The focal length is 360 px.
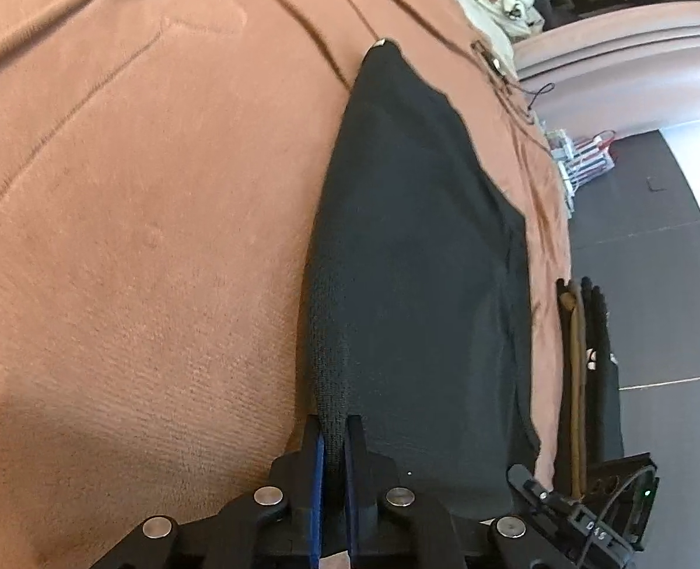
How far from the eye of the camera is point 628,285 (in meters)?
1.205

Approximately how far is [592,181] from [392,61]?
1776 millimetres

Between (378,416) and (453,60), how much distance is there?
49.3cm

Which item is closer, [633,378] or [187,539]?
[187,539]

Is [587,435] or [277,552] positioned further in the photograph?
[587,435]

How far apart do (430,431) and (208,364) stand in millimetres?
127

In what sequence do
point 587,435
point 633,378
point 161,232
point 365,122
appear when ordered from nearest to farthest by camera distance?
point 161,232
point 365,122
point 587,435
point 633,378

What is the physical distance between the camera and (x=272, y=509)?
64mm

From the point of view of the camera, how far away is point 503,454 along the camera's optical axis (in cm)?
23.2

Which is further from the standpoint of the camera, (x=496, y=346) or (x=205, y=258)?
(x=496, y=346)

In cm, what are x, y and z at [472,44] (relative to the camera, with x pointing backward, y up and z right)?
(-51.8, 44.4, 22.4)

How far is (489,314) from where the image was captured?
25.5 centimetres

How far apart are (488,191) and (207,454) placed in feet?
1.000

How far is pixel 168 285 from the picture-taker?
0.096 m

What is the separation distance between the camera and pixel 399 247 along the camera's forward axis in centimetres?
18.6

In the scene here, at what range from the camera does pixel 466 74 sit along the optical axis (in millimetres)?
443

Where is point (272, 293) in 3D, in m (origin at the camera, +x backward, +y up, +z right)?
(-0.125, -0.003, -0.027)

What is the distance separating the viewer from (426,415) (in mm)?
174

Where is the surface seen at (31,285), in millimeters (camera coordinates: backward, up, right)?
(-64, 3, -80)

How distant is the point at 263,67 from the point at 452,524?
0.632 feet

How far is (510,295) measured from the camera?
0.291 meters

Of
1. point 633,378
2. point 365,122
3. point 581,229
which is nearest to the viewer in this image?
point 365,122

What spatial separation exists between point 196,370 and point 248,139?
93mm
